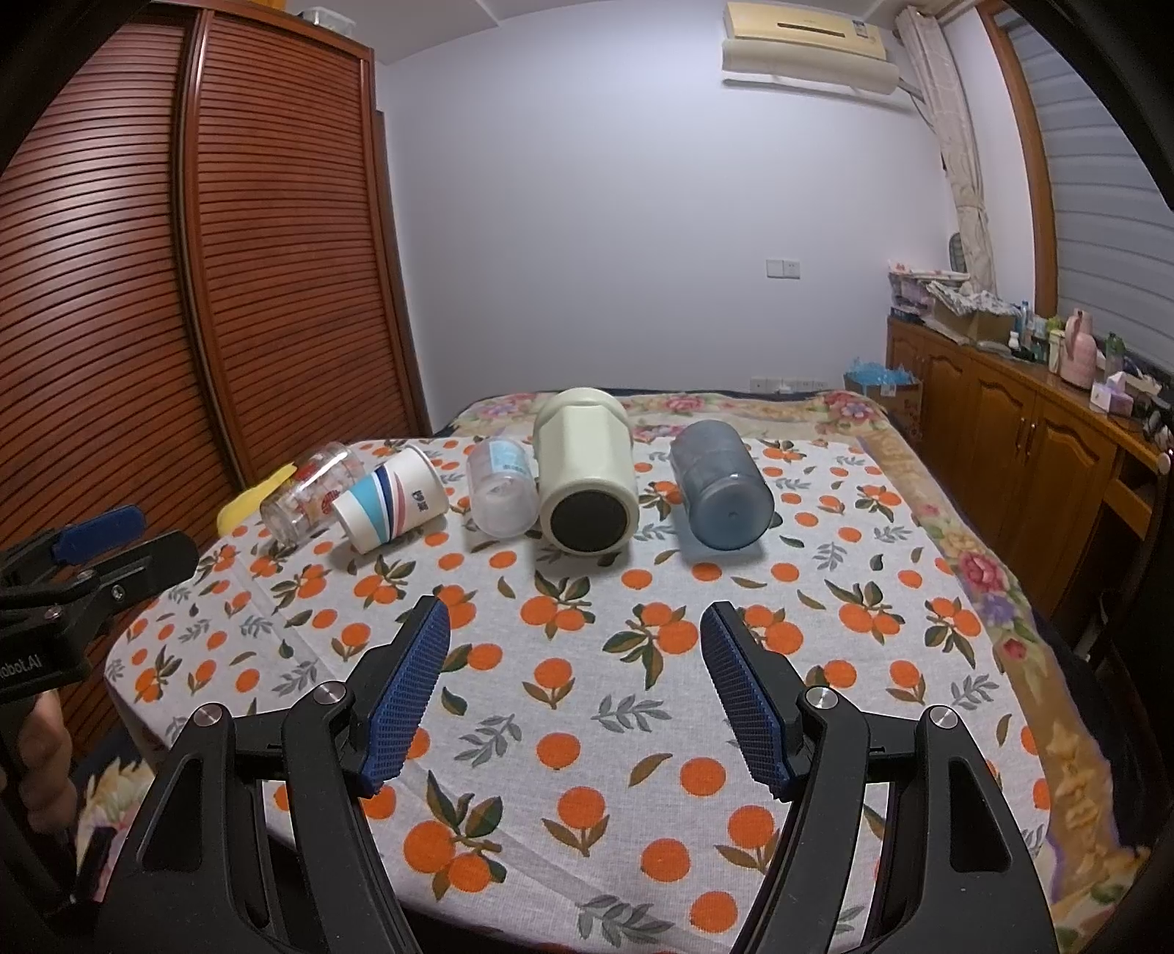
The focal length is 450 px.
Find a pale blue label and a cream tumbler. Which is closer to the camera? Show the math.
Pale blue label: pixel (507, 459), depth ≈ 36.4 cm
Cream tumbler: pixel (588, 505), depth ≈ 30.1 cm
Comparison: 30.1 < 36.4
Closer: cream tumbler
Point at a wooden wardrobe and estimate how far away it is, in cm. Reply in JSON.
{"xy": [205, 316], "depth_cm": 63.1}
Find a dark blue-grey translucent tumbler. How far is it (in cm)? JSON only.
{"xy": [727, 494], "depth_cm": 29.3}
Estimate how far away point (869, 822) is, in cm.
12.5
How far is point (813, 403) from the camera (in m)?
1.299
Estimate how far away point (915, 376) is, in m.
1.567
